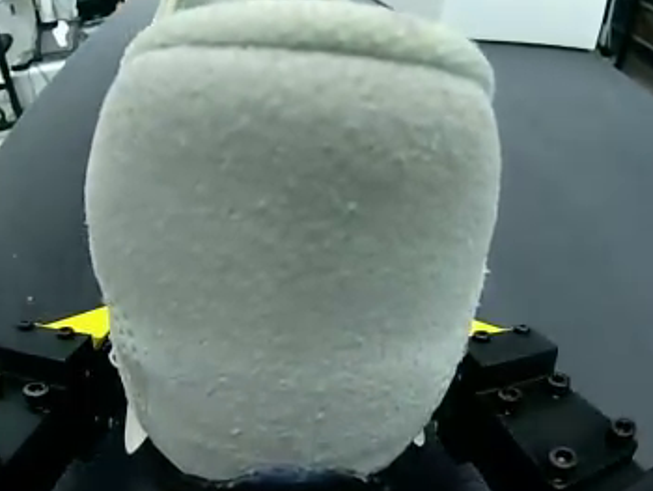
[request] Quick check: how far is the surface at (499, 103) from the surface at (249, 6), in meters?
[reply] 0.29
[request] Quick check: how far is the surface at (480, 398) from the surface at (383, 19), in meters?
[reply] 0.07
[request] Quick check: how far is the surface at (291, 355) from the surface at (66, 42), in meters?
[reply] 1.94
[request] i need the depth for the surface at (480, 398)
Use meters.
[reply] 0.08
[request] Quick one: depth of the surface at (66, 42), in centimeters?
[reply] 132
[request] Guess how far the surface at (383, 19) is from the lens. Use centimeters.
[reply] 5
